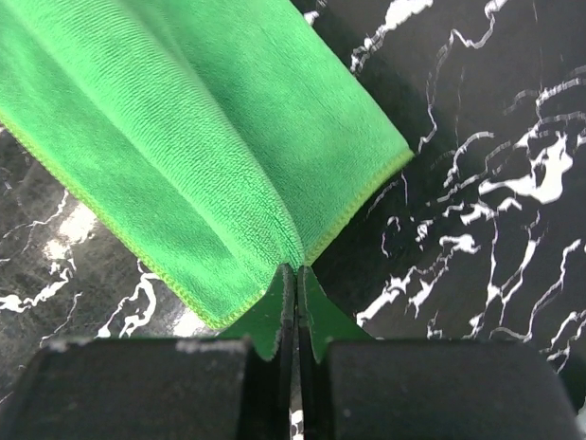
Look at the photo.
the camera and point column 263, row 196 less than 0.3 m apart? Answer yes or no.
yes

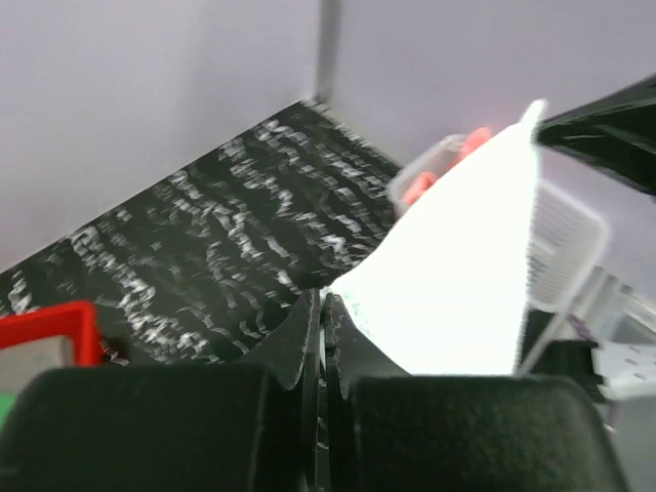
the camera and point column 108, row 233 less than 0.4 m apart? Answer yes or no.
no

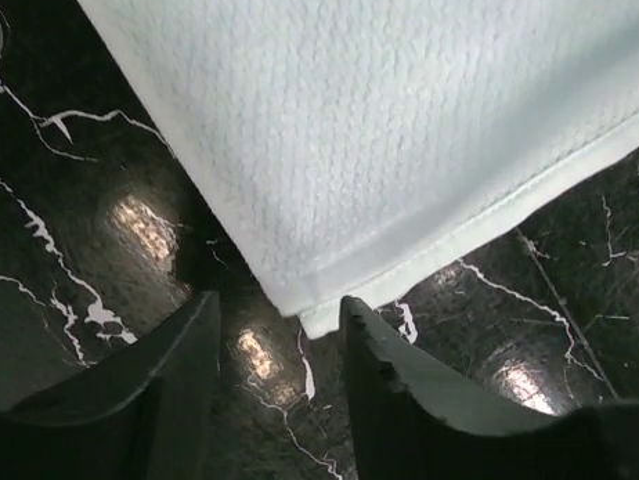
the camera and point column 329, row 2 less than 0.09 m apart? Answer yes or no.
no

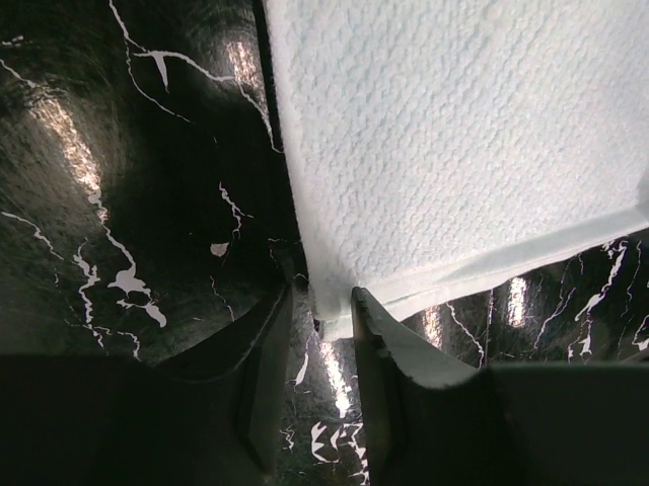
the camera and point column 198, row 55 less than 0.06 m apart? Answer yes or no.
no

